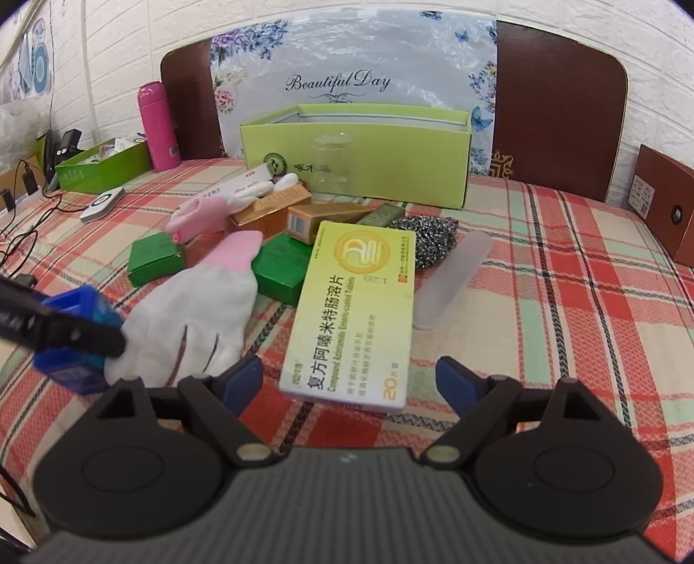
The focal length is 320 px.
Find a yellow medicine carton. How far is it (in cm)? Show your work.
Position in the image: (353, 315)
Opposite edges: (296, 309), (412, 323)
Span in the image = √((412 − 296)² + (323 − 309)²) = 117 px
True span ≈ 6.6 cm
Depth = focal length × true span ÷ span in the image = 320 × 6.6 ÷ 117 = 18.1 cm
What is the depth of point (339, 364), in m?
0.16
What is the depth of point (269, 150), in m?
0.37
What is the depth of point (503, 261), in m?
0.27
